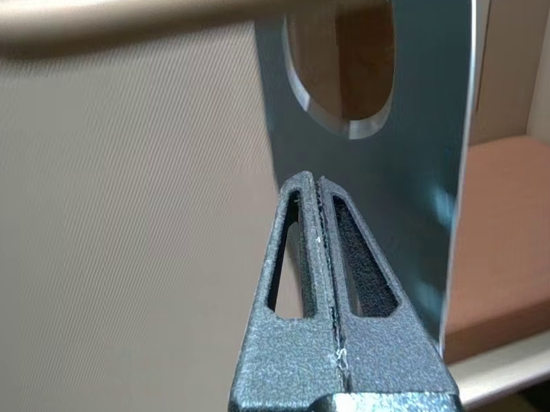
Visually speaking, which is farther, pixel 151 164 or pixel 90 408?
pixel 90 408

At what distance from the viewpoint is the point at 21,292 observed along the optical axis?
8.46 inches

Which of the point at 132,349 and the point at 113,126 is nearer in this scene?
the point at 113,126

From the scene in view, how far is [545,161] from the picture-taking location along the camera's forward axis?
0.899m

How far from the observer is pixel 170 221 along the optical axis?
8.84 inches

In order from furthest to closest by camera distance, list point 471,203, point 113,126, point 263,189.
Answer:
1. point 471,203
2. point 263,189
3. point 113,126

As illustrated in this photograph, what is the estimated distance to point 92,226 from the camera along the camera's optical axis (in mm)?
212

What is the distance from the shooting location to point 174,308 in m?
0.250

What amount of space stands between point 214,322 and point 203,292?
2.4 cm

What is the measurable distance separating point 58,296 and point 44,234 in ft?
0.122

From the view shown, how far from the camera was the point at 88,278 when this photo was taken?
22.3cm

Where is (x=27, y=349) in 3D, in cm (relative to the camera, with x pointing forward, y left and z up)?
(23.2, 13.3, -7.7)

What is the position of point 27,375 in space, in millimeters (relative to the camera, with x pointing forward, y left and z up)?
(240, 138, -94)

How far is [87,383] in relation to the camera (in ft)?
0.841

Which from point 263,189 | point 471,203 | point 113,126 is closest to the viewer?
point 113,126

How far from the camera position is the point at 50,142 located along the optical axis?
7.44 inches

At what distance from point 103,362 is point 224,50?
188 millimetres

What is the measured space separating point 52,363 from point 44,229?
87 millimetres

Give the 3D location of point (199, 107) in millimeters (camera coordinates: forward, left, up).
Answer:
(202, 35, 46)

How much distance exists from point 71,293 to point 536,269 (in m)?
0.665

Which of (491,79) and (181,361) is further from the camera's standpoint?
(491,79)

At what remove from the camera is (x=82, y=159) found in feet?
0.645

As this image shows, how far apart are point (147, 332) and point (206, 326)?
0.034m
